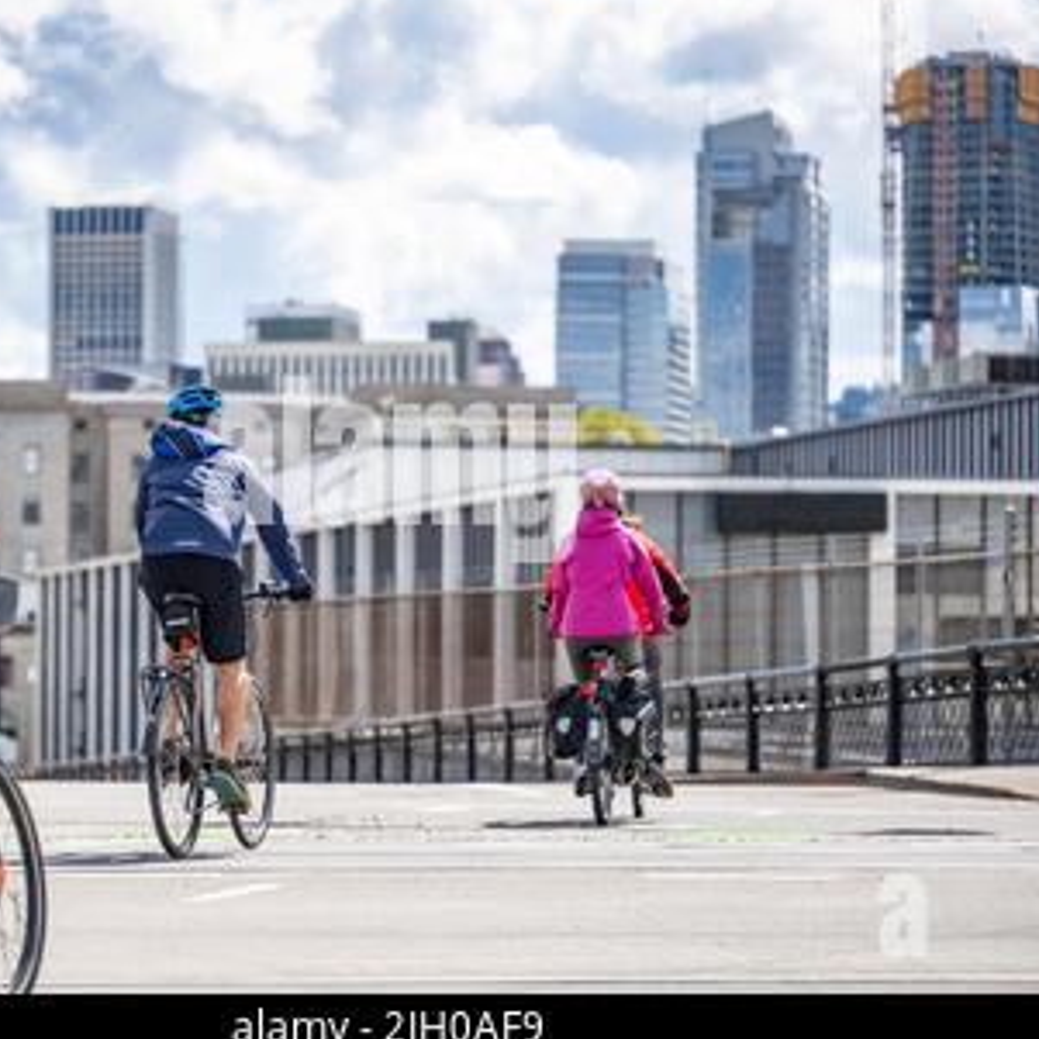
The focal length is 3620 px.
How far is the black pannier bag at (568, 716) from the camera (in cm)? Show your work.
Edges: (566, 684), (566, 759)
True size ≈ 35.8 cm
Size in pixels = 759 − 684 = 75 px
Distance from the camera = focal length × true size ÷ size in pixels = 3620 × 35.8 ÷ 75 = 1727.9 cm
